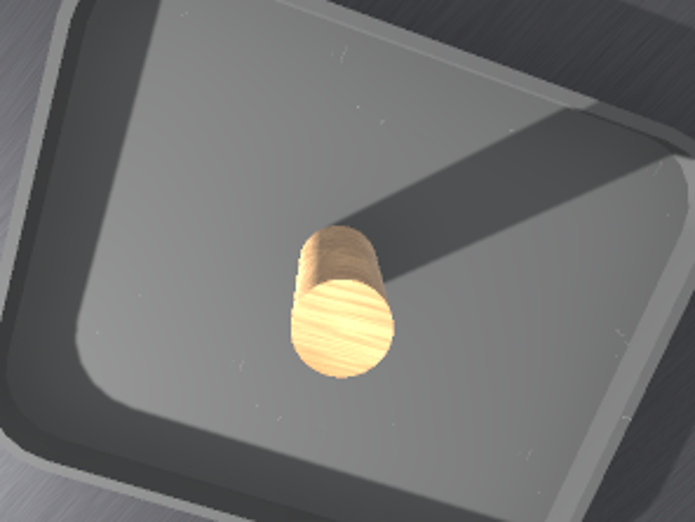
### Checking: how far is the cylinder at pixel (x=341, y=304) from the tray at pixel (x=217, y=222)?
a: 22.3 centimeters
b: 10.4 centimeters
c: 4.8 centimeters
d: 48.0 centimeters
b

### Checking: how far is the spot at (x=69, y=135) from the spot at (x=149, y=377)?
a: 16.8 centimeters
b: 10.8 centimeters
b

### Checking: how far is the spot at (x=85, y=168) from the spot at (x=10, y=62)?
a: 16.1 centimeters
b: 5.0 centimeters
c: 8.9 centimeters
b

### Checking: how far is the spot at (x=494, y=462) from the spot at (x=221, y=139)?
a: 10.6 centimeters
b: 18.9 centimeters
b

